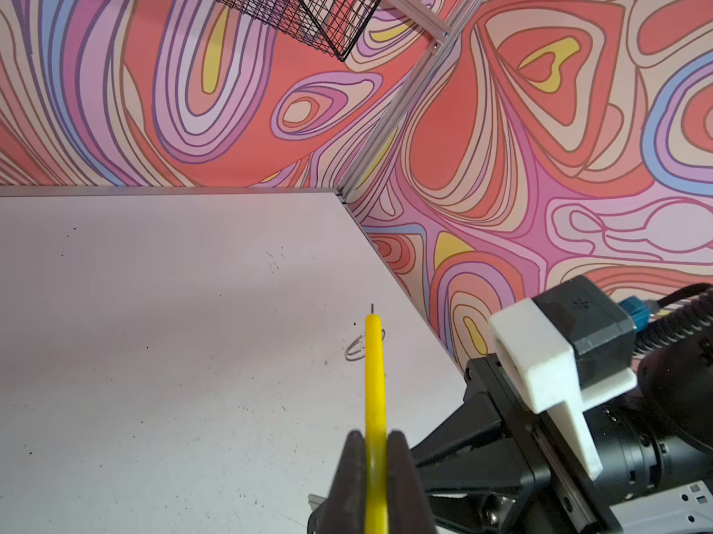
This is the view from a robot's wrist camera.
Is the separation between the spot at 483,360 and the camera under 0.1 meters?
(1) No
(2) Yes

(1) No

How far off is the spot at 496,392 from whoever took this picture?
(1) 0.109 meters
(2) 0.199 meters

(2) 0.199 meters

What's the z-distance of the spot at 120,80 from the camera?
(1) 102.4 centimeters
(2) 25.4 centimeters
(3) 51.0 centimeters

(3) 51.0 centimeters

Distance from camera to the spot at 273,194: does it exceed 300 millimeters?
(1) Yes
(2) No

(1) Yes

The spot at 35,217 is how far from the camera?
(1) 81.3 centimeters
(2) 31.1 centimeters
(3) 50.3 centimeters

(3) 50.3 centimeters

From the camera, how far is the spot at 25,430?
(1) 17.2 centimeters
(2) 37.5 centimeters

(2) 37.5 centimeters

